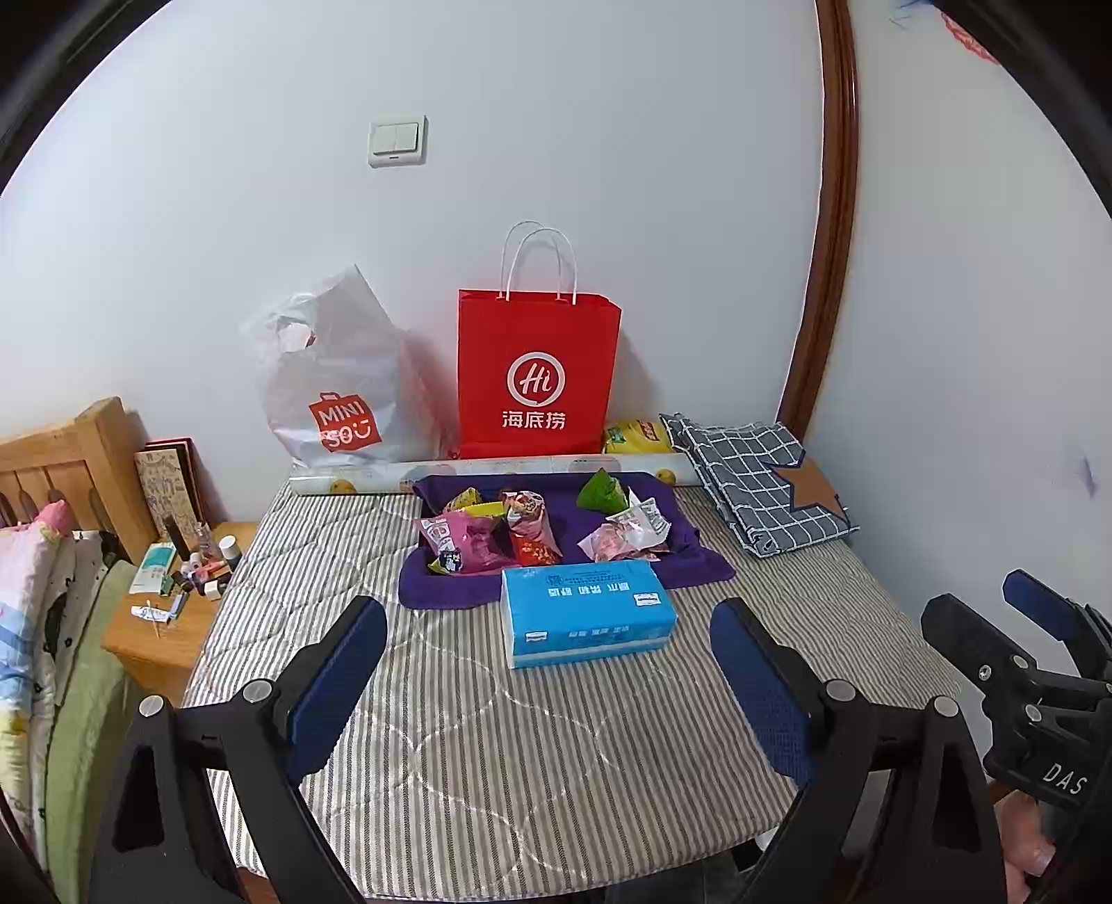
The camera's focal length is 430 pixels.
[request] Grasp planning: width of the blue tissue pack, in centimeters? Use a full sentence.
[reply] A grasp on the blue tissue pack requires a jaw opening of about 9.4 cm.
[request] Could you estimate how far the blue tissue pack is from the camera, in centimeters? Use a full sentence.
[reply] From the lens, the blue tissue pack is about 36.5 cm away.
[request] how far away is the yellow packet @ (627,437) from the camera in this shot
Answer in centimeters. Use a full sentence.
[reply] The yellow packet @ (627,437) lies at roughly 72.4 cm from the camera.
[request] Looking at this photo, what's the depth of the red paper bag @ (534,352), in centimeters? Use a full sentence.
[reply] Along the camera's viewing axis, the red paper bag @ (534,352) is 59.1 cm out.
